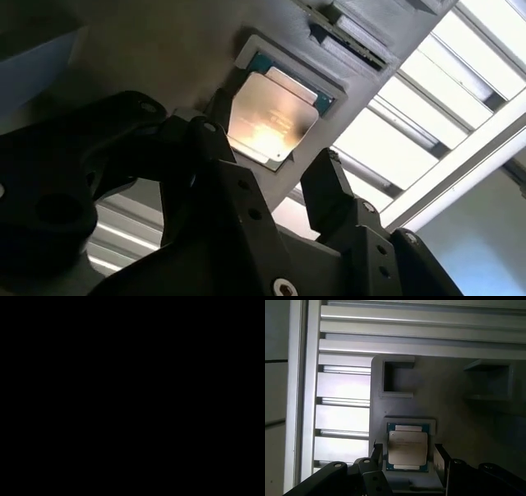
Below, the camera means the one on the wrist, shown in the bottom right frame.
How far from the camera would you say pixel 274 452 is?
104.9 centimetres

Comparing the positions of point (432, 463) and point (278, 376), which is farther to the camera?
point (278, 376)

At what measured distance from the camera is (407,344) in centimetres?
19.2

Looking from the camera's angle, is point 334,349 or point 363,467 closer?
point 363,467

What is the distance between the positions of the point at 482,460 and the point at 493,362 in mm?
113

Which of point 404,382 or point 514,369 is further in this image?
point 404,382

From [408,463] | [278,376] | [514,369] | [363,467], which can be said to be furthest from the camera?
[278,376]

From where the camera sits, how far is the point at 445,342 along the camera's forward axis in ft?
0.63

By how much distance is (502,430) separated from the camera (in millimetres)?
169

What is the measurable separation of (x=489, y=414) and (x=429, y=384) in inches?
3.08

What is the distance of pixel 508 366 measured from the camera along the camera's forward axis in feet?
0.49

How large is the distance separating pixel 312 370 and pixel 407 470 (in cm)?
16.5

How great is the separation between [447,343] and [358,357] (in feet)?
0.36

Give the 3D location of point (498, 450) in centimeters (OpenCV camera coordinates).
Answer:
(12.1, 6.0, 18.8)

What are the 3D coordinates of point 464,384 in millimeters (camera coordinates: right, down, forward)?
(79, -18, 186)

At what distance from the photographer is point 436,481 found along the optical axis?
0.19m

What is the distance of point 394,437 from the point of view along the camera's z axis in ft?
0.57

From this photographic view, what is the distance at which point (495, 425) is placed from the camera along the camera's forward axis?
0.597 ft

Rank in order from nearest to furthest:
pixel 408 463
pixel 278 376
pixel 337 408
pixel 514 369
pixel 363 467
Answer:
pixel 363 467 < pixel 514 369 < pixel 408 463 < pixel 337 408 < pixel 278 376

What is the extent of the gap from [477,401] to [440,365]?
0.06 metres

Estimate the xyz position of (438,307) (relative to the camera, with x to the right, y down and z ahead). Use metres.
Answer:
(0.050, -0.110, 0.191)

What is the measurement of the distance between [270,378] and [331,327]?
3.671ft

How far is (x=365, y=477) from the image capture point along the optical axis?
3.50 inches
